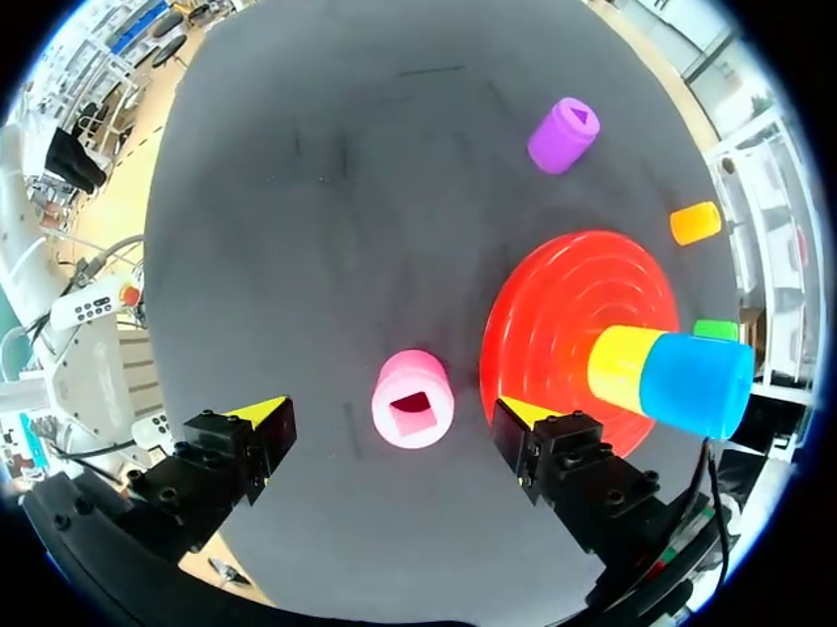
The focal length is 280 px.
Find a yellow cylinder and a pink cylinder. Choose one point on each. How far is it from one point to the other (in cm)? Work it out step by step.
Yellow cylinder: pixel (623, 346), depth ≈ 11.3 cm
Pink cylinder: pixel (411, 425), depth ≈ 11.2 cm
Difference in the image plane ≈ 11.8 cm
Depth difference = 11.3 - 11.2 = 0.1 cm
Distance = √(difference in the image plane² + depth difference²) = √(11.8² + 0.1²) = 11.8 cm
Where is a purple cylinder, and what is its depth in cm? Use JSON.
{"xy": [570, 127], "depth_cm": 11.4}
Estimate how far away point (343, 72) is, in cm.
17.0
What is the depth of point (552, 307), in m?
0.14
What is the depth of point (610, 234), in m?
0.14
